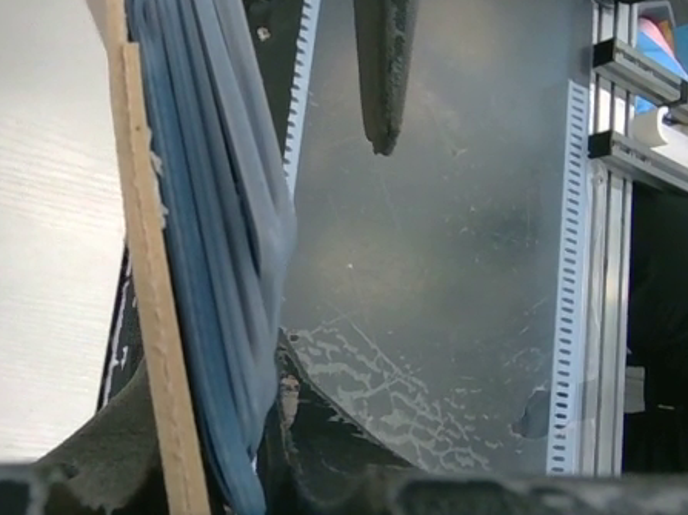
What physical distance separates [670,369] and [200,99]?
3.284 feet

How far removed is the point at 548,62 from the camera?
0.767 metres

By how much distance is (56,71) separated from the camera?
0.432 meters

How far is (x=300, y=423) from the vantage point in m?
0.090

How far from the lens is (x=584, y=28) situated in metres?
0.813

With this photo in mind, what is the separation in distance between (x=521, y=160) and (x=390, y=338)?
0.257m

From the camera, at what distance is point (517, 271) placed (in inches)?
27.61

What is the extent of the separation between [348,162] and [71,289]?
0.864 feet

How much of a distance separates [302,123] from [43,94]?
21.2 centimetres

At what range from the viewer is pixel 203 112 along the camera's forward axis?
0.218ft

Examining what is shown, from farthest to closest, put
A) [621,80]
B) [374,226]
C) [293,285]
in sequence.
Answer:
[621,80], [374,226], [293,285]

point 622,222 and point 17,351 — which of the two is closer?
point 17,351

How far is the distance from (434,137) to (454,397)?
0.242 m

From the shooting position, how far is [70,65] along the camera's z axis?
43.7 cm

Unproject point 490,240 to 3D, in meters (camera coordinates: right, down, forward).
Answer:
(0.139, -0.017, 0.682)

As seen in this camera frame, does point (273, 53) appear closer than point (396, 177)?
Yes

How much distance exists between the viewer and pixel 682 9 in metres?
2.672

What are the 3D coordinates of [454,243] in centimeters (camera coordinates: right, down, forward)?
(10.1, -1.3, 65.2)

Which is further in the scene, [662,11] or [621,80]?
[662,11]

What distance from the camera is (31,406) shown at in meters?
0.402

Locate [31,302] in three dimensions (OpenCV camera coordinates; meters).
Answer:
(-0.203, 0.029, 0.408)

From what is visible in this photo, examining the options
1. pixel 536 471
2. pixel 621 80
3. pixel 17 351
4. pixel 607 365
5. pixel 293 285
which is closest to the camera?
pixel 17 351

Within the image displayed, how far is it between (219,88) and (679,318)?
899 mm
